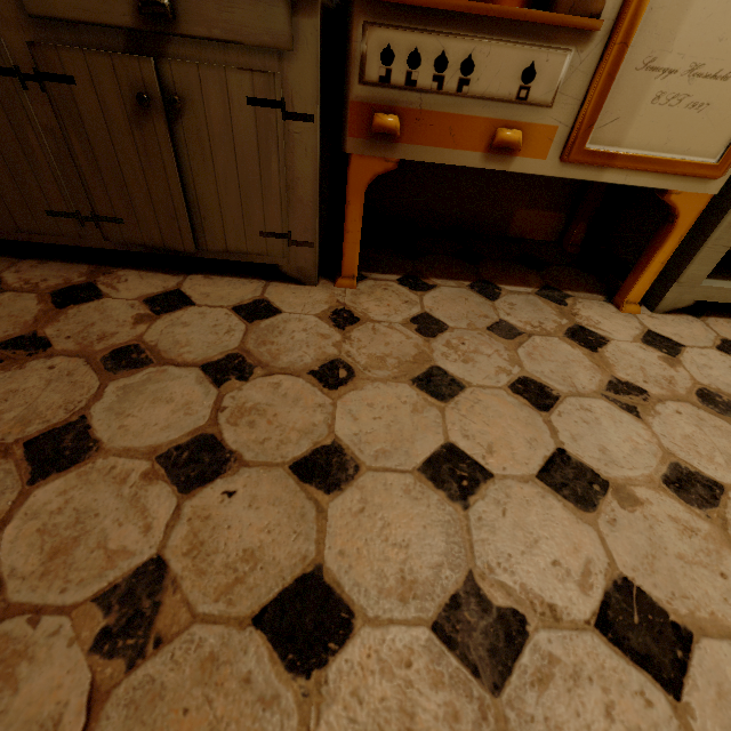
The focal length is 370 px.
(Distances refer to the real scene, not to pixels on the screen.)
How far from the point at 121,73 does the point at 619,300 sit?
174 centimetres

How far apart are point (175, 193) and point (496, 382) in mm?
1095

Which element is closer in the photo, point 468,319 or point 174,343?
point 174,343

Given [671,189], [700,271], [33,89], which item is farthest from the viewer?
[700,271]

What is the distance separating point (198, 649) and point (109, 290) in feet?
3.58

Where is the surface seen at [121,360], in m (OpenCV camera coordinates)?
(-0.64, -0.01, 0.96)

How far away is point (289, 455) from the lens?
2.63ft

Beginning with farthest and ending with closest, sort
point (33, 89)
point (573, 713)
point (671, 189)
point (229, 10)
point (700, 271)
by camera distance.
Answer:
point (700, 271), point (671, 189), point (33, 89), point (229, 10), point (573, 713)

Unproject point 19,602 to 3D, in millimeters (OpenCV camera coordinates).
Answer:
(-532, 365, 562)

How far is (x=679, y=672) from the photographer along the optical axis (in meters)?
0.58

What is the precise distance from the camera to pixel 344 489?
754 millimetres

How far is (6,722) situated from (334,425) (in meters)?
0.64

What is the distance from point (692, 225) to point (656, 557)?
47.1 inches

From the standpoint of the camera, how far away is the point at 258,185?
1.09m

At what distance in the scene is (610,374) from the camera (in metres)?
1.12

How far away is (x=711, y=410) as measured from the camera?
3.43 ft

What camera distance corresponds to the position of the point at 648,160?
1054 mm

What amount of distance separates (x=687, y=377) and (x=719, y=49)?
2.83ft

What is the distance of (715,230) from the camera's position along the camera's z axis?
47.6 inches

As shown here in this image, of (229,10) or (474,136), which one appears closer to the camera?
(229,10)

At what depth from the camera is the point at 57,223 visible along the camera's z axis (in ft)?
3.85

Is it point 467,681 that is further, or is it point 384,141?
point 384,141

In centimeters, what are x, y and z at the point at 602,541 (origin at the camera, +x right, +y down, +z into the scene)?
(47, 35, 73)
